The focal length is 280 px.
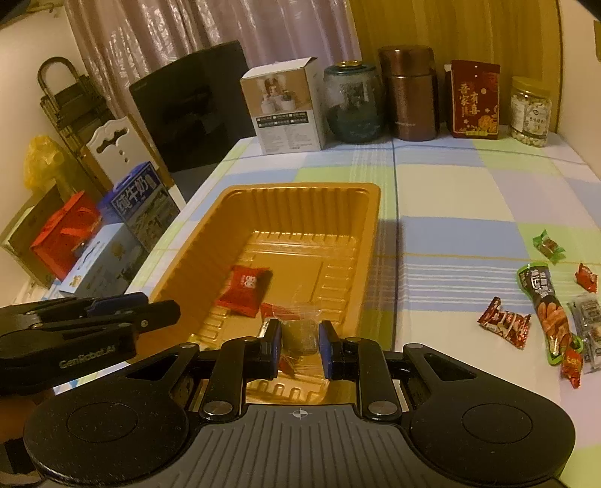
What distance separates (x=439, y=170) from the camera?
413 millimetres

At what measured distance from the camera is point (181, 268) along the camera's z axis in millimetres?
294

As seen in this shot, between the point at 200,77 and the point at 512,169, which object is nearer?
the point at 512,169

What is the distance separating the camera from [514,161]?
38.4cm

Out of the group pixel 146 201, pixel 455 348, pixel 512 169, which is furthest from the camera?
pixel 146 201

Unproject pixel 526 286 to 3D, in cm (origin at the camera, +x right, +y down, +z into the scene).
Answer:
(24.0, 2.9, 22.6)

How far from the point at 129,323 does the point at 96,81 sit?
7.697 ft

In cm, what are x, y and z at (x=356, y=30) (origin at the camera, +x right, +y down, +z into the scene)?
(11.7, -47.8, 43.1)

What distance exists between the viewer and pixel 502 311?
0.216m

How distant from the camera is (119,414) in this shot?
4.6cm

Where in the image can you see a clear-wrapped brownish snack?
(299, 334)

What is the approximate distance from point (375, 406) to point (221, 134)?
86.2 cm

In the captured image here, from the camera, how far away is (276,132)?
0.533m

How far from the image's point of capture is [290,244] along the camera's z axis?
368 millimetres

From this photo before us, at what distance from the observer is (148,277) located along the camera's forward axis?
1.283 feet

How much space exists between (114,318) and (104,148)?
1336 millimetres

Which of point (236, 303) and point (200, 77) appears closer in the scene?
point (236, 303)

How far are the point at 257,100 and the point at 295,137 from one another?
110 millimetres
